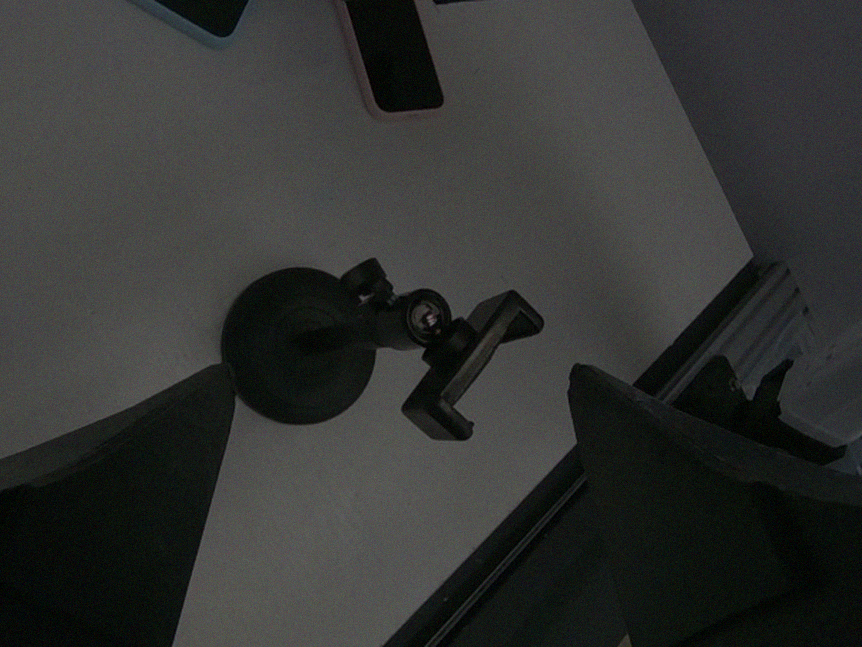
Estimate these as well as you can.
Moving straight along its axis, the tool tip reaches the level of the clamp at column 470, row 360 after six centimetres.
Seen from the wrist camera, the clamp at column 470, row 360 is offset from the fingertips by three centimetres right.
